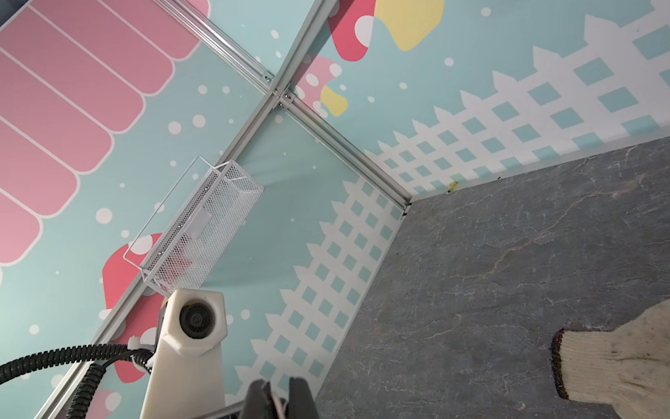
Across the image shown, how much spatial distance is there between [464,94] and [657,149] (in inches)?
9.52

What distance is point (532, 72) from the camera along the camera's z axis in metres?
0.52

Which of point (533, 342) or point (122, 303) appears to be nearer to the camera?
point (533, 342)

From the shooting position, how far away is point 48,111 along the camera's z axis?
1.965 ft

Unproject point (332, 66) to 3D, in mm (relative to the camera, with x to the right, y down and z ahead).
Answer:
(-12, -271, 695)

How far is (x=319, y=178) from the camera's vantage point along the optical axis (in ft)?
2.78

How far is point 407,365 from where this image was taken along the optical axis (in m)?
0.55

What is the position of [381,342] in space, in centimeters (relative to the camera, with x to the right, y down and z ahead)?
(7.7, 22.5, 63.6)

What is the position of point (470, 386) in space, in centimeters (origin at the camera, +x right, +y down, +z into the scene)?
(16.1, 20.6, 45.3)

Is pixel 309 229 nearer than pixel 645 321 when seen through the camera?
No

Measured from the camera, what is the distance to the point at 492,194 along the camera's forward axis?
64.4cm

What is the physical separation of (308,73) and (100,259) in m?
0.57

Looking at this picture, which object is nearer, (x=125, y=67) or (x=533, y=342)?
(x=533, y=342)

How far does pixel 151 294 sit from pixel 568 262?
0.68 m

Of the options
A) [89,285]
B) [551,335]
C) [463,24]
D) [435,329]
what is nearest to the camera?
[551,335]

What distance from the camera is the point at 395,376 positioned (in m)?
0.56

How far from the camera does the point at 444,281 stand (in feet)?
1.98

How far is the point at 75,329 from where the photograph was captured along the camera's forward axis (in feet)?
1.88

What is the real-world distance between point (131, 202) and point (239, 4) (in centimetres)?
44.1

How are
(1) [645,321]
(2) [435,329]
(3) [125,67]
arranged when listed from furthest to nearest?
(3) [125,67] > (2) [435,329] > (1) [645,321]

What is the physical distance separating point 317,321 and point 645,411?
56.9cm

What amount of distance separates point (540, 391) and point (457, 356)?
0.374 feet

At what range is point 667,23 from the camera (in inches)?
16.41
